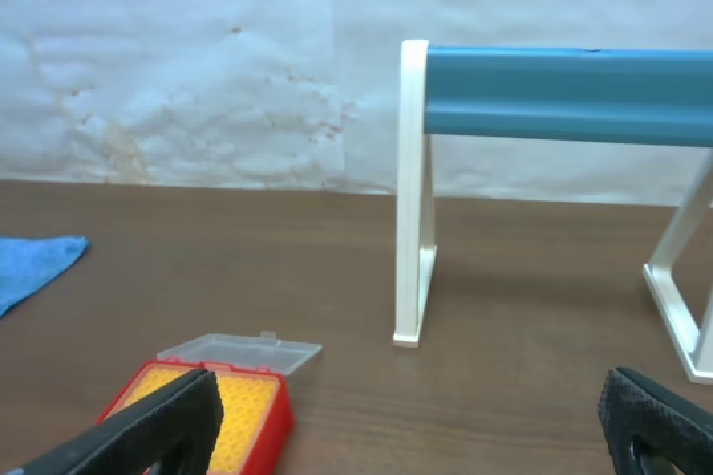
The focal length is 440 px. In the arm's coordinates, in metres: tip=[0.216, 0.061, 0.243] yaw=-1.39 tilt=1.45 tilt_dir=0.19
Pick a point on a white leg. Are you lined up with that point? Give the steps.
White leg: at (416, 216)
Going straight down, the gripper lands: below the picture
Offset right in the picture ≈ -0.002 m
Offset up in the picture ≈ 0.274 m
Picture right, in the arm's axes = (cos(yaw), sin(yaw)) = (cos(-1.39), sin(-1.39)) = (0.180, -0.984)
Picture up, in the arm's axes = (-sin(yaw), cos(yaw)) = (0.984, 0.180)
Move = offset right × picture right + offset up × picture up = -0.002 × (0.180, -0.984) + 0.274 × (0.984, 0.180) = (0.269, 0.051) m
Target = tip + move = (0.216, 0.061) + (0.269, 0.051) = (0.485, 0.112) m
Distance to move = √(0.269² + 0.051²) = 0.274 m
Lined up (within 0.02 m)? 0.274 ≥ 0.02, so no
